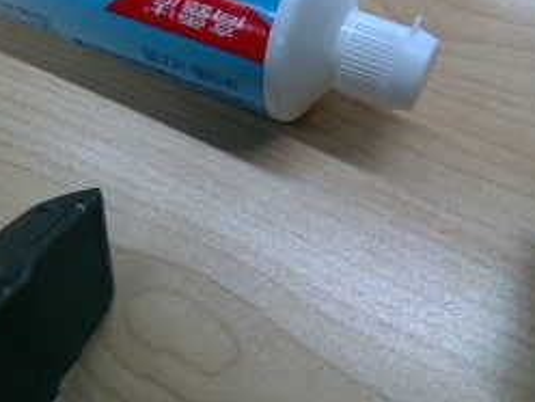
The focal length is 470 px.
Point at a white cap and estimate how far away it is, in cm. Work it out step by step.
Position in the image: (387, 50)
Endpoints: (336, 55), (433, 66)
Apparent size = √((433 − 336)² + (66 − 55)²) = 98 px
Physical size ≈ 1.9 cm
Distance = focal length × physical size / apparent size = 470 × 1.9 / 98 = 9.1 cm
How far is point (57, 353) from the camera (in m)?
0.067
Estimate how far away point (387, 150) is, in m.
0.112
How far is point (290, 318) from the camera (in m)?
0.095
